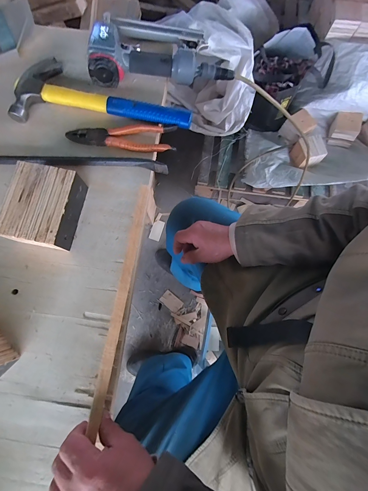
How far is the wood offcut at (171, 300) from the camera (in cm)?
103.2
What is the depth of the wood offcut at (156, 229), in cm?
109.1
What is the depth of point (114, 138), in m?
0.43
